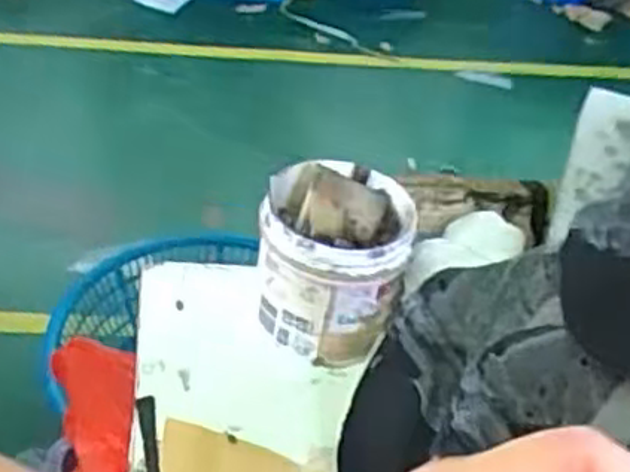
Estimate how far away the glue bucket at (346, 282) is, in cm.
59.0
